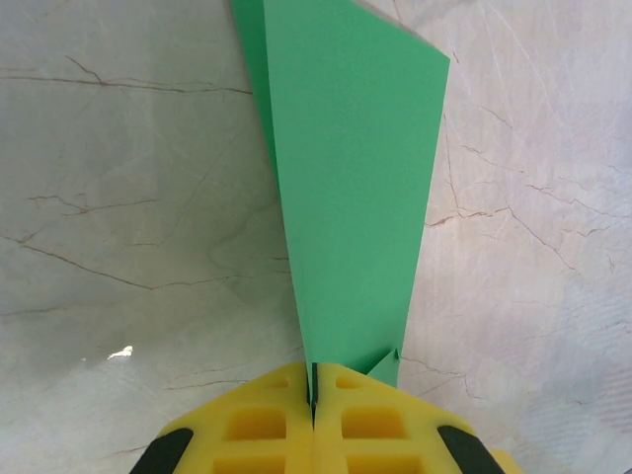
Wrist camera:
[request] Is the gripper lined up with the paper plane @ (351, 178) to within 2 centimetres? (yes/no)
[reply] No.
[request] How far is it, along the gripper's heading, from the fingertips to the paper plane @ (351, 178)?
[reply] 55 millimetres.
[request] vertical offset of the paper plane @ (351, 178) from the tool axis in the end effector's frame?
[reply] Up 34 millimetres.
